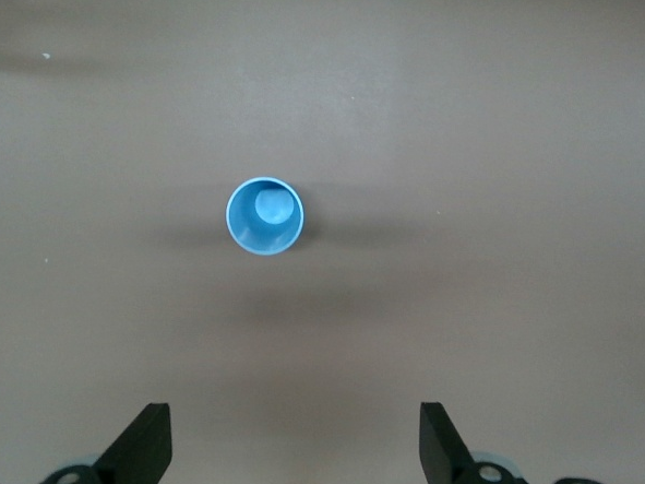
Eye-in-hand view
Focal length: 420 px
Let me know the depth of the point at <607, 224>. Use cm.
53.8 cm.
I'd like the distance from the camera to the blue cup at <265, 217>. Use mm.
527 mm.
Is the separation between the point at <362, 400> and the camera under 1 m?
Yes.
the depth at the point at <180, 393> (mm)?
585 mm.
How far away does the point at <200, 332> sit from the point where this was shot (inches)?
22.2 in.
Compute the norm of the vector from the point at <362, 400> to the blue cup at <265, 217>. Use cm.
29.1 cm.
